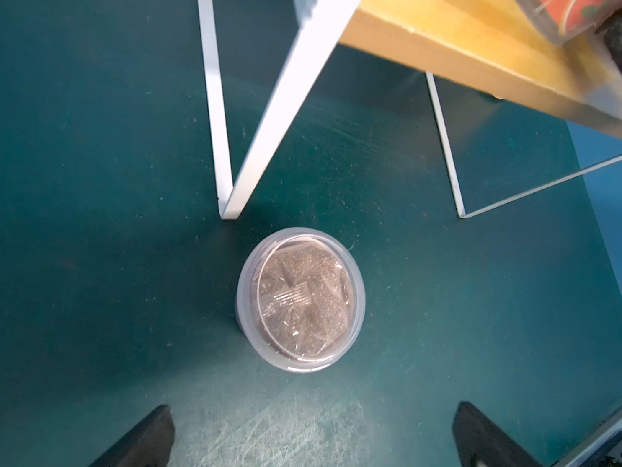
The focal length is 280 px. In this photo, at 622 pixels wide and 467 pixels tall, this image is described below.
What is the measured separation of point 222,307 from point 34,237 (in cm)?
11.0

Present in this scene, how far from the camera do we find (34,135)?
17.1 cm

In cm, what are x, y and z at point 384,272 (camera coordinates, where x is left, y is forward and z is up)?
(-7.0, 26.4, -3.5)

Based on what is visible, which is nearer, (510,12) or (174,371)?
(510,12)

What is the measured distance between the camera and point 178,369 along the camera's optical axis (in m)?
0.17

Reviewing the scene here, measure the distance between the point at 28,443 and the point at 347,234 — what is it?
231 mm

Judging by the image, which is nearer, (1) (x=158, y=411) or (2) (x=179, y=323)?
(1) (x=158, y=411)

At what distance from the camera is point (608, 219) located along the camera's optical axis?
510mm

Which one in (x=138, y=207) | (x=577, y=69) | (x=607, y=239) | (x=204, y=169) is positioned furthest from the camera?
(x=607, y=239)

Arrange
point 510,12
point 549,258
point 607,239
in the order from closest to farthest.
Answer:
1. point 510,12
2. point 549,258
3. point 607,239

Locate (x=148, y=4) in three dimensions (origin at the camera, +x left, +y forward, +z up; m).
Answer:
(0.124, 0.224, 0.163)

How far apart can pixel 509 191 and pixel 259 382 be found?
409 millimetres

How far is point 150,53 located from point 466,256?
353 mm

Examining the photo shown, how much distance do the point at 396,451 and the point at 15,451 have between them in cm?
24.4

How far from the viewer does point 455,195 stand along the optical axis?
33.8 centimetres

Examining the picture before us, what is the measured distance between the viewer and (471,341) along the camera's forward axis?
0.29 m

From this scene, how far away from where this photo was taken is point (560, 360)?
0.36 m

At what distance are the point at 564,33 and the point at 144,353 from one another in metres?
0.27

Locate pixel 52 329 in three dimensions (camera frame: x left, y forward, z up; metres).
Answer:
(0.141, 0.152, -0.049)

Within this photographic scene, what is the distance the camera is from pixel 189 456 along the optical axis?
16.4 centimetres

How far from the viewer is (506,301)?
13.28 inches

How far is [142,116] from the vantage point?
201 millimetres
